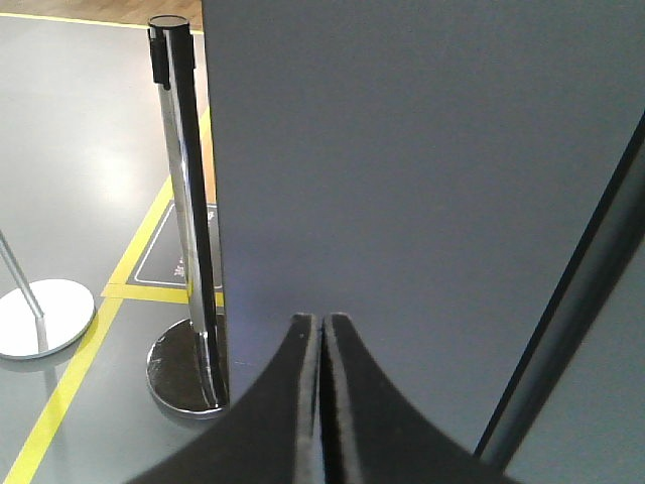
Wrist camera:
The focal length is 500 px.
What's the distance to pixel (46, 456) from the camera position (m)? The depth is 1.118m.
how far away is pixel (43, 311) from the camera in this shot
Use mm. Its depth is about 1390mm.
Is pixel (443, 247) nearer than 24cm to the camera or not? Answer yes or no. no
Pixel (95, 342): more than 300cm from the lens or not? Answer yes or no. no
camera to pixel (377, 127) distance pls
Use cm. I'd say 43.1cm.
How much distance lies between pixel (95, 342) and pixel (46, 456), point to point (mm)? roughly 316mm
